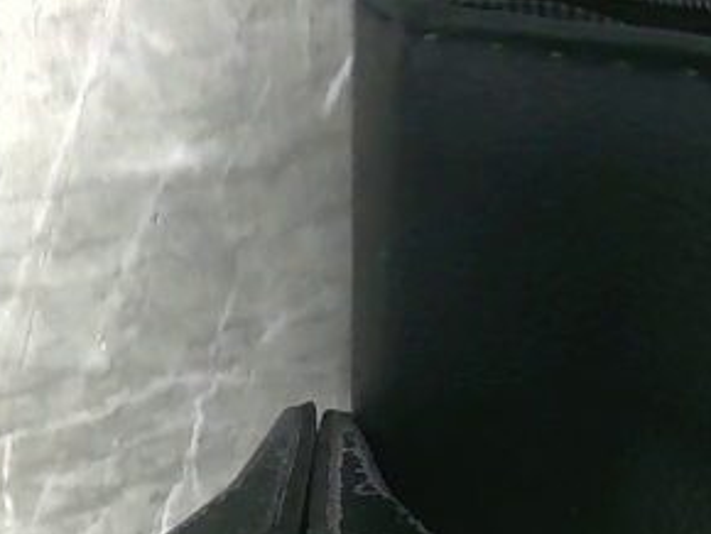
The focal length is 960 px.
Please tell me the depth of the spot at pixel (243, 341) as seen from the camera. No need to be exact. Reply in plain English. 17 centimetres, roughly.
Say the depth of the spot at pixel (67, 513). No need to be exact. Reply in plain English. That's 18 centimetres.
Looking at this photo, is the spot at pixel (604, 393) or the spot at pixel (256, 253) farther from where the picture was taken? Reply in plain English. My answer is the spot at pixel (256, 253).
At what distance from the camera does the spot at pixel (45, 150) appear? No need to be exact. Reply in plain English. Estimated at 15 centimetres.
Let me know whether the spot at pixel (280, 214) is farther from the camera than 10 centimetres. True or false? true
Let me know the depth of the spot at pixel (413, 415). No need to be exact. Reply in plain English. Close to 13 centimetres.
